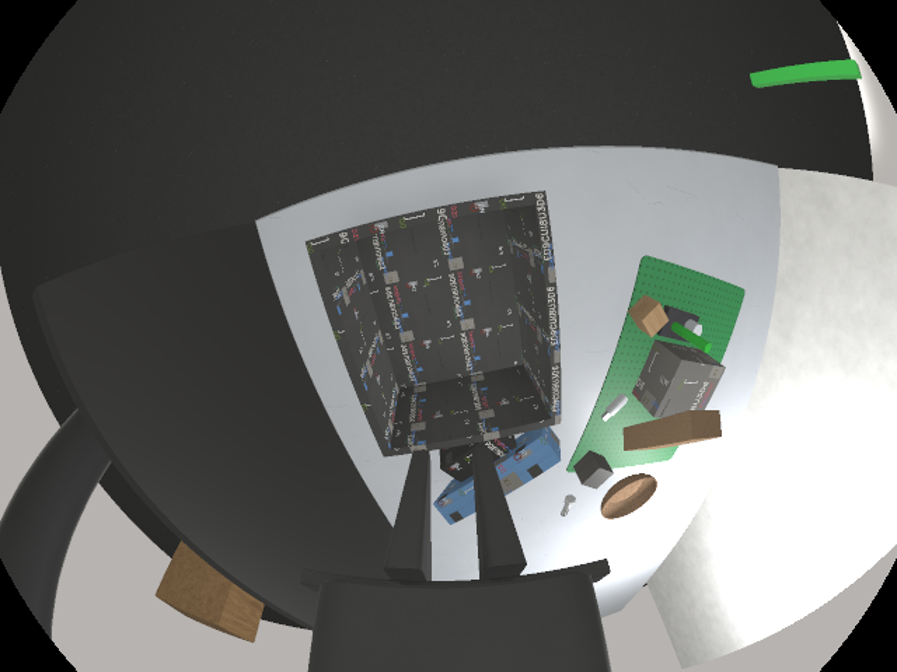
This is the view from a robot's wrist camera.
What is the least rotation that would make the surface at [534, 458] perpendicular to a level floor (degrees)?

58

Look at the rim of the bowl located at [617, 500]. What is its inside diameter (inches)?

4

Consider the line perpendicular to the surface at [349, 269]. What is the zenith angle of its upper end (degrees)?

90

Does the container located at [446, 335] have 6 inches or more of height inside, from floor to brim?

no

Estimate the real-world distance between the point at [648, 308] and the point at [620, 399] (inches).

5

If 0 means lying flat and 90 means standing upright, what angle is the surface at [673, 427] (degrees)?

90

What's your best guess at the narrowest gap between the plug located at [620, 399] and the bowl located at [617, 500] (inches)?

6

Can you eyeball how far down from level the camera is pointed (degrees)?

66

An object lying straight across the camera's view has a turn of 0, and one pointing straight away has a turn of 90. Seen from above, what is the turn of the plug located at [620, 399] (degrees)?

52

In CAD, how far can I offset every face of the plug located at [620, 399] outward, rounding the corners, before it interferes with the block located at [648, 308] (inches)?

4

